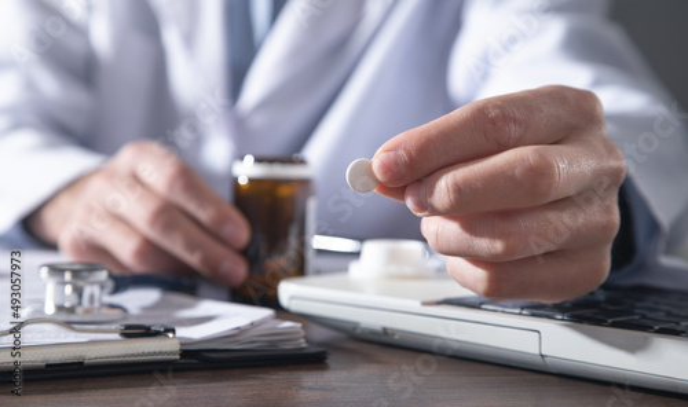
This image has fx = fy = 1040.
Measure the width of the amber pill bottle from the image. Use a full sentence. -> The amber pill bottle has a width of 3.9 cm.
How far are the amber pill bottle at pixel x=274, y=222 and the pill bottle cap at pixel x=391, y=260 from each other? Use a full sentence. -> The amber pill bottle at pixel x=274, y=222 and the pill bottle cap at pixel x=391, y=260 are 9.2 cm apart.
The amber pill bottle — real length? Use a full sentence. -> The longest measurement of the amber pill bottle is around 9.0 cm.
